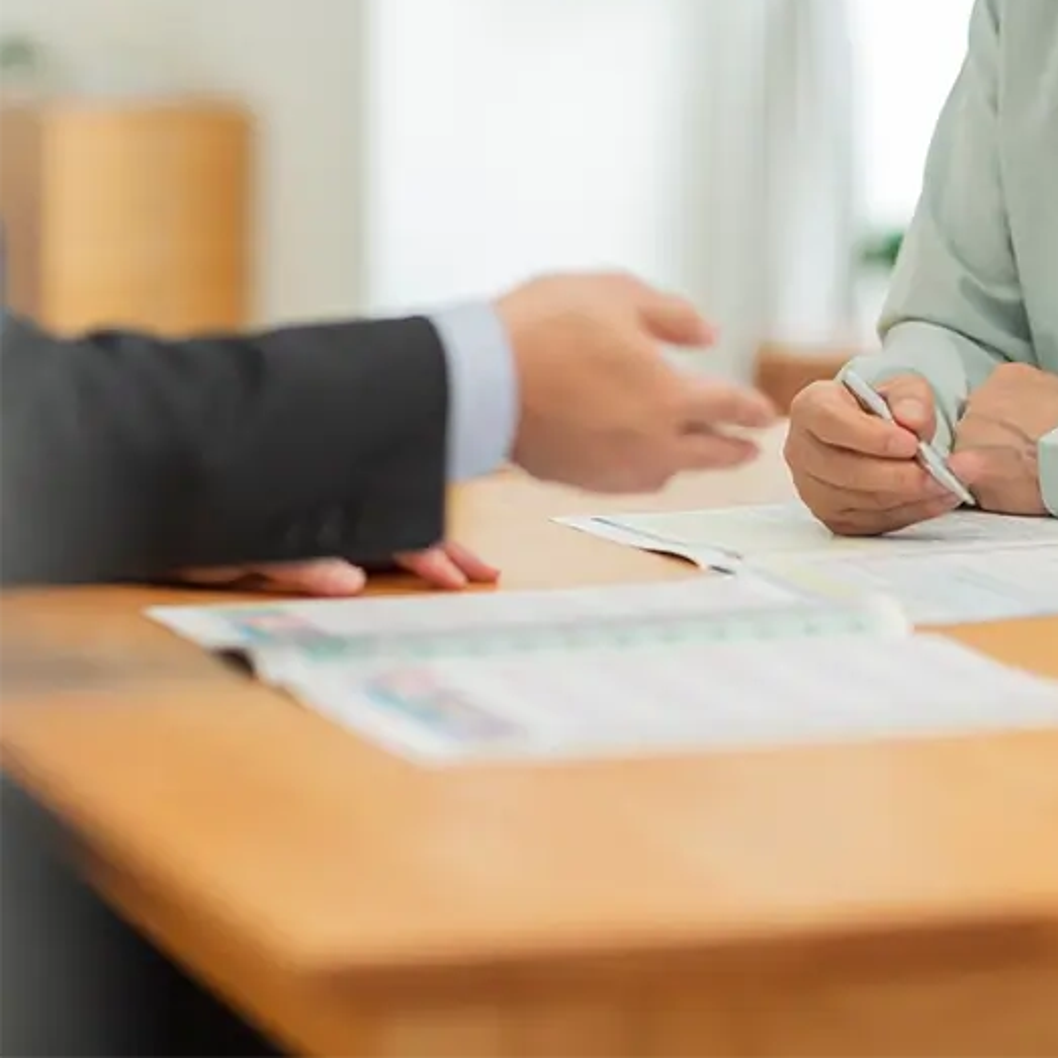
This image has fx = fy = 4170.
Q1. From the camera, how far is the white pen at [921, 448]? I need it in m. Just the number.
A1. 2.36

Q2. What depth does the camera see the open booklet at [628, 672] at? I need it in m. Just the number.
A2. 1.83

